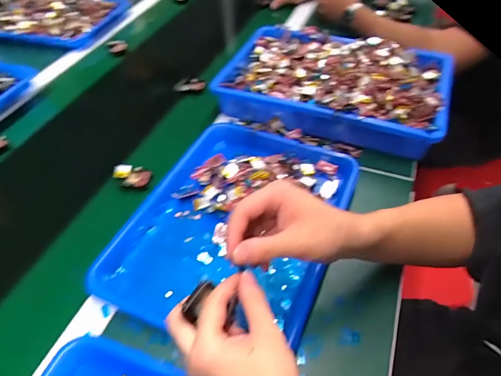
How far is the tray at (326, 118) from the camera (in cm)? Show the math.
Endpoints: (217, 73), (449, 112)
Actual size: about 41.8 cm
Size in the image = sqrt((449 - 217)^2 + (112 - 73)^2) = 235 px
Focal length: about 370 px
Distance = focal length * actual size / size in the image = 370 * 41.8 / 235 = 65.8 cm
